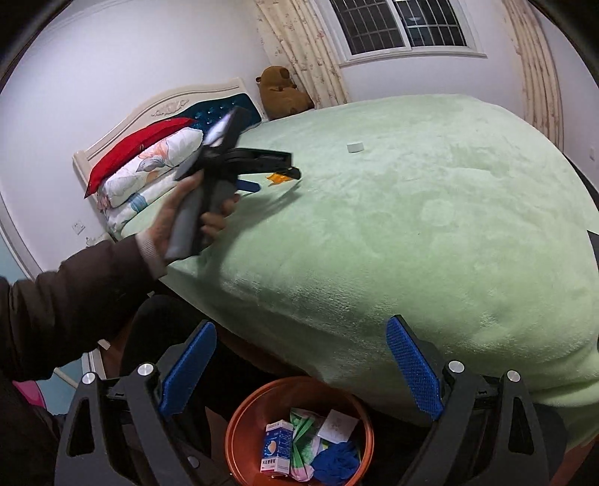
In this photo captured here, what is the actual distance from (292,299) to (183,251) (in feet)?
0.456

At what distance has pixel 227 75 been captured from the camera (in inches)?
60.45

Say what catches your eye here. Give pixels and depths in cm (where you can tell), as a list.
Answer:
- brown teddy bear [280, 94]: 180.9 cm
- white headboard [194, 97]: 137.8 cm
- orange scrap [279, 180]
- cap [355, 147]: 37.4 cm
- small box [277, 450]: 30.7 cm
- orange bin [239, 419]: 32.6 cm

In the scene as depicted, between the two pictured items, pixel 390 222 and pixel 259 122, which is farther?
pixel 259 122

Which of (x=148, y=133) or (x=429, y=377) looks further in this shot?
(x=148, y=133)

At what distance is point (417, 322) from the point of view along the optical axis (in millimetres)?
130

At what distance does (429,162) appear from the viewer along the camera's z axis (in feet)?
0.816

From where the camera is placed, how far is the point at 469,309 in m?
0.109

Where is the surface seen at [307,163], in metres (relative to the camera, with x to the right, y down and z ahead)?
(0.013, -0.180, 0.403)

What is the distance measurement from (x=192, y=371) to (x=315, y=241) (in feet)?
0.486

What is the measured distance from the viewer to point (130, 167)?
742 millimetres

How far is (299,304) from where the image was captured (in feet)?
0.639

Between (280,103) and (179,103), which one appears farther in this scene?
(280,103)

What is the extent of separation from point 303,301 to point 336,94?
2.319 m

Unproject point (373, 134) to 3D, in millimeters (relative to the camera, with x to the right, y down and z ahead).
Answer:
(165, -285, 451)

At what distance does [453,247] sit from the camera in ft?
0.446

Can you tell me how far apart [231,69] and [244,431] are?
98.85 inches

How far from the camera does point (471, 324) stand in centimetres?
10.6
